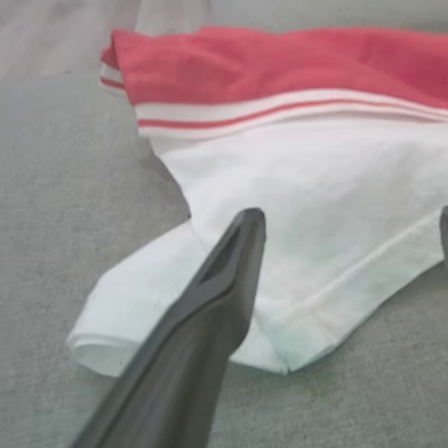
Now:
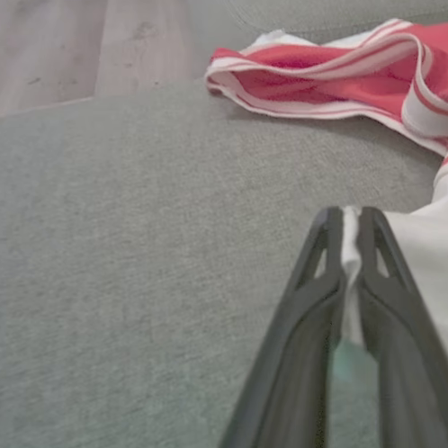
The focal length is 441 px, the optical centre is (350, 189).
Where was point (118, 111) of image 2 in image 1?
hidden
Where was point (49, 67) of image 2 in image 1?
[80, 62]
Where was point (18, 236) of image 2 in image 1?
[73, 135]
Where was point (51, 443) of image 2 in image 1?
[92, 235]
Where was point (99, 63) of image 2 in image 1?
hidden
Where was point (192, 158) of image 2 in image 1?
hidden
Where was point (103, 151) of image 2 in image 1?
hidden
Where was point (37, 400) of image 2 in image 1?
[84, 215]
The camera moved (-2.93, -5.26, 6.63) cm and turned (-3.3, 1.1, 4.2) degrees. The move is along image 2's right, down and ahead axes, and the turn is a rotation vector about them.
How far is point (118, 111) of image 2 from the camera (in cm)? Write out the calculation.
Match in image 1: hidden, so can't triangulate
Depth by eye: about 26.4 cm
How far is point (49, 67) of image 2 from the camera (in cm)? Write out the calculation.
Match in image 1: (80, 62)
Lens distortion: too large to triangulate
Depth by eye: about 111.4 cm
